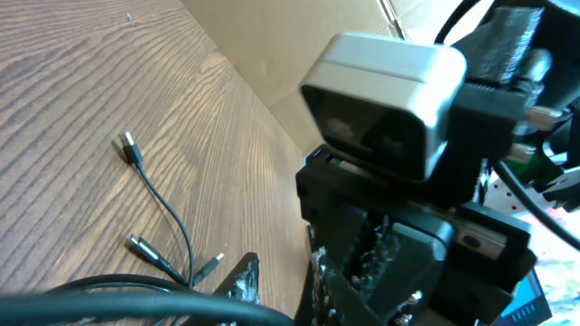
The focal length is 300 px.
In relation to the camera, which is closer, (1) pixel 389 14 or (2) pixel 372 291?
(2) pixel 372 291

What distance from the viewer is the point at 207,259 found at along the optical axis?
12.19 inches

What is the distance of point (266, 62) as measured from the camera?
0.826 m

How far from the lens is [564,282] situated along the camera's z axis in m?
1.578

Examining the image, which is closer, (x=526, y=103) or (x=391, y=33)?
(x=526, y=103)

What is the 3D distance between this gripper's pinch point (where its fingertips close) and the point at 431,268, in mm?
53

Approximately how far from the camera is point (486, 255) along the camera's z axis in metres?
0.117

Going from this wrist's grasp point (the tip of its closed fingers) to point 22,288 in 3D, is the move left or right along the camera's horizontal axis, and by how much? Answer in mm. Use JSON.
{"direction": "left", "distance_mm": 151}

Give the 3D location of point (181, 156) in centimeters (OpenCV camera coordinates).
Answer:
(-13.8, -1.0, 37.3)

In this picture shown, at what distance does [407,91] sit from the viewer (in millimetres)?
75

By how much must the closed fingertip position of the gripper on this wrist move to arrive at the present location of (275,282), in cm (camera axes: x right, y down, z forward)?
(-1.9, 12.8, 30.7)

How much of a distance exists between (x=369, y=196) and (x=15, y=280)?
19.9cm

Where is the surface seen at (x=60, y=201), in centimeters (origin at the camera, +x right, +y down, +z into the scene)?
(-16.5, 2.7, 20.9)

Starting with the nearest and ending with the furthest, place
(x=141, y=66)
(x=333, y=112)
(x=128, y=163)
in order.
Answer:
(x=333, y=112) < (x=128, y=163) < (x=141, y=66)

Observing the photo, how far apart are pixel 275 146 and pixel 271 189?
215 mm

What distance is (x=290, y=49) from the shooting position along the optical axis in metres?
0.812

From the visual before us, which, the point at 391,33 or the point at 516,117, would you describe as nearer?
the point at 516,117

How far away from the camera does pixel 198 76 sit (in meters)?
0.566

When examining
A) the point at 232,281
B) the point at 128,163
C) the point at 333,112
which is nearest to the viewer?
the point at 232,281

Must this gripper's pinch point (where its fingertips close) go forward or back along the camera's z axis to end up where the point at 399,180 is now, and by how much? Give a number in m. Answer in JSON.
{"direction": "forward", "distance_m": 0.028}

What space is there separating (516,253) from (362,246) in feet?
0.183

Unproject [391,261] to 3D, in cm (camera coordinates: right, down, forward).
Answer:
(3.7, 3.6, 10.9)

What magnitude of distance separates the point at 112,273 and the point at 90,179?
0.261ft

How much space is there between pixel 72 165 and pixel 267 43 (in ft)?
2.178

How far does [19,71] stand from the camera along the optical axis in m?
0.238

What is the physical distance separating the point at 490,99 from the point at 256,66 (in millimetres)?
810

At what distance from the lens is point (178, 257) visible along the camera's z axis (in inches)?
10.88
